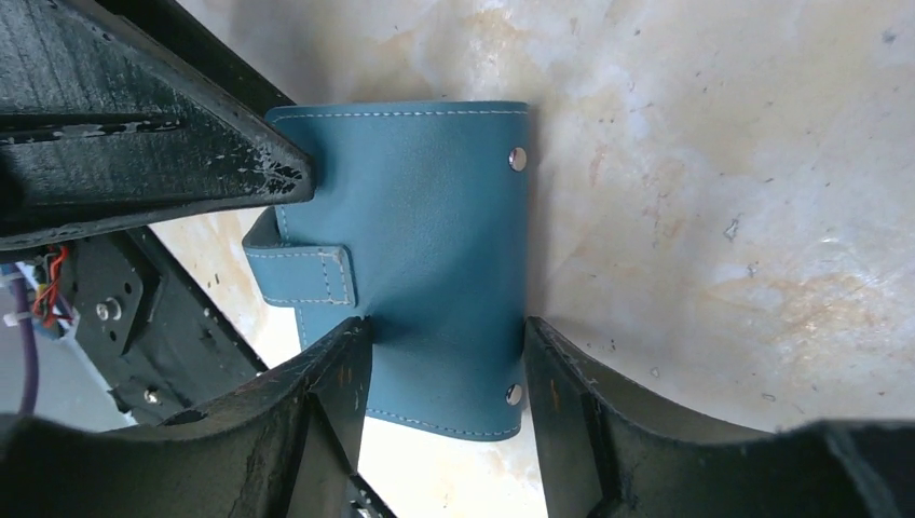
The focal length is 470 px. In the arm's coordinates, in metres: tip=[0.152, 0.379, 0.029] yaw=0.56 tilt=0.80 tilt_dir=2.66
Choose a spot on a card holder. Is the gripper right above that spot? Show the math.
Card holder: pixel (432, 216)
Going straight down, the gripper lands at: (445, 326)
Offset right in the picture ~ 0.001 m
Offset up in the picture ~ 0.035 m
Picture right, in the arm's axes = (cos(yaw), sin(yaw)) = (cos(0.56), sin(0.56)) = (0.847, 0.531)
Picture up, in the arm's axes = (-sin(yaw), cos(yaw)) = (-0.531, 0.847)
Move = offset right * picture right + offset up * picture up = 0.001 * (0.847, 0.531) + 0.035 * (-0.531, 0.847) = (-0.018, 0.030) m
Goal = tip + move = (0.152, 0.379) + (-0.018, 0.030) = (0.134, 0.409) m
Length of the move = sqrt((-0.018)**2 + 0.030**2) = 0.035 m
Lined up (within 0.02 m)? 0.035 >= 0.02, so no
